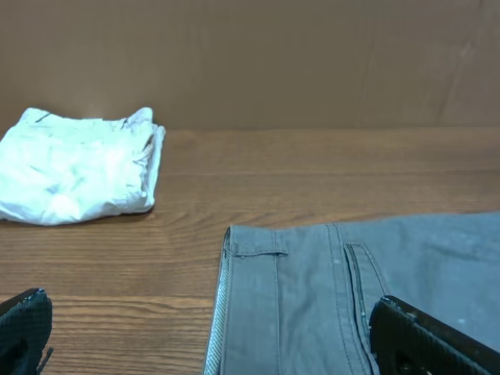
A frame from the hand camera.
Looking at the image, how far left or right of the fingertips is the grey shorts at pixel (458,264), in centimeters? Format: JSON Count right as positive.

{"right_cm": 23.2}

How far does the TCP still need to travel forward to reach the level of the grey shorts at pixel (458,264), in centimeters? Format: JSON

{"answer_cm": 18.2}

